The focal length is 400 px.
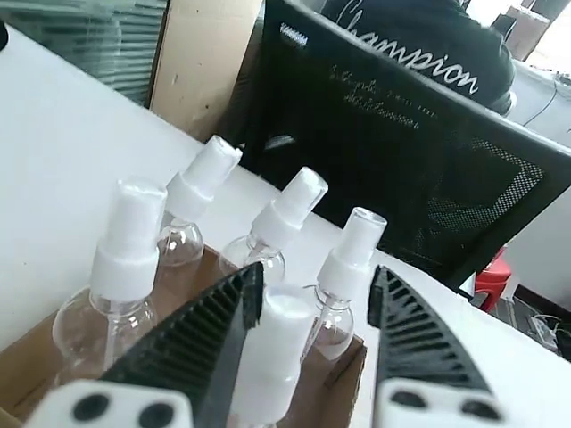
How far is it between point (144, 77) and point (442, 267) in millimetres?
901

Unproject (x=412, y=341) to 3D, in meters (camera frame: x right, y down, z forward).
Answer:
(0.027, 0.029, 0.093)

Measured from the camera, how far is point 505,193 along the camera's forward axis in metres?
0.530

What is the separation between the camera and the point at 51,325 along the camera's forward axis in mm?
200

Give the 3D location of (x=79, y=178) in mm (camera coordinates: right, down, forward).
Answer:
(-193, -32, 365)

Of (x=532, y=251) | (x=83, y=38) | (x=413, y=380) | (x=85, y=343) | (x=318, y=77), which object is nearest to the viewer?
(x=413, y=380)

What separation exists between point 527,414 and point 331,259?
0.309 metres

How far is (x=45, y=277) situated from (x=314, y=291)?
0.621 ft

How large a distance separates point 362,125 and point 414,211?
15.5 cm

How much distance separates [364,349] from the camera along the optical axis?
0.864 feet

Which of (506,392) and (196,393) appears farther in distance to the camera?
(506,392)

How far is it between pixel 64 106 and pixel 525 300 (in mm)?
2507

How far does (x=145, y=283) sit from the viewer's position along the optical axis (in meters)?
0.157

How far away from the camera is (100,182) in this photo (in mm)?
373

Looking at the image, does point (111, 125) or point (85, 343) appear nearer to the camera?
point (85, 343)

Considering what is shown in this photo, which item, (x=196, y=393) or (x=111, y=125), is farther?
(x=111, y=125)

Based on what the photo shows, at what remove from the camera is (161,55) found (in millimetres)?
1072

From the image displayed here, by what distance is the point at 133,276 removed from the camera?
152 mm

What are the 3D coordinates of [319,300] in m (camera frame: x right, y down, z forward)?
(0.014, 0.045, 0.210)

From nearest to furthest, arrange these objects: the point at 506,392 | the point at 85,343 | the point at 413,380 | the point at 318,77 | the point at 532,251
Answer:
1. the point at 413,380
2. the point at 85,343
3. the point at 506,392
4. the point at 318,77
5. the point at 532,251

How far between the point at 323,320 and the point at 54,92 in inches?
16.79

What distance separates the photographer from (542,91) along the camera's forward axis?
6.298 ft

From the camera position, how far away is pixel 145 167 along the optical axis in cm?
41.8
